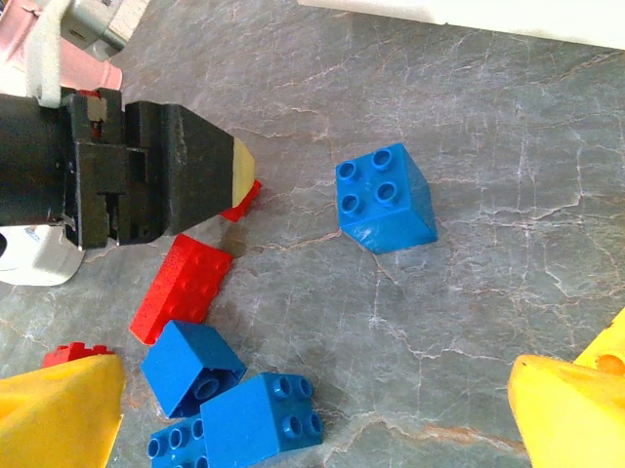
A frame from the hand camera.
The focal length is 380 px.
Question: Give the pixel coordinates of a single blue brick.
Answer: (385, 199)

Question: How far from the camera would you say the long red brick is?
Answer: 0.216 metres.

